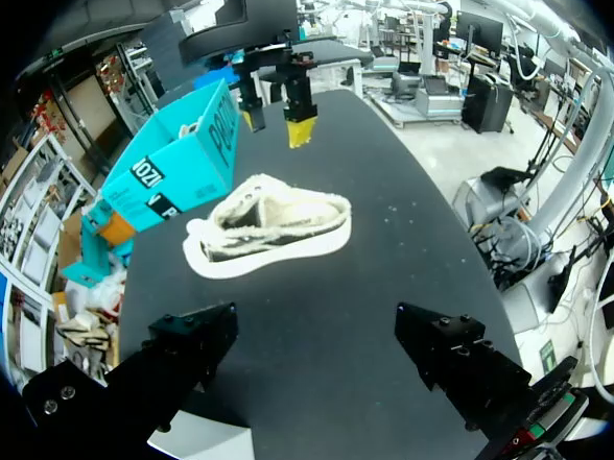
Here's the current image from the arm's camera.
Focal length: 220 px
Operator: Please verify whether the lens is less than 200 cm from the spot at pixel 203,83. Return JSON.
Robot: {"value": true}
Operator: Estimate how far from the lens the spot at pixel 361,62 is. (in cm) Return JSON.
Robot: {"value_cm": 100.5}
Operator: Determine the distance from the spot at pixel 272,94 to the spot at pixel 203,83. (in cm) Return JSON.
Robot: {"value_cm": 49.5}
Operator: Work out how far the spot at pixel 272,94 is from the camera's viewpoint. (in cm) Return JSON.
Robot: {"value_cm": 115.9}
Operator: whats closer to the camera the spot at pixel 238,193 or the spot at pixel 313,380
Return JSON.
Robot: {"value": "spot at pixel 313,380"}
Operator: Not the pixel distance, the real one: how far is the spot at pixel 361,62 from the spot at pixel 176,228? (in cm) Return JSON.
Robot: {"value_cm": 130.4}
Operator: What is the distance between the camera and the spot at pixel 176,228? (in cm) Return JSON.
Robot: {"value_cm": 41.3}
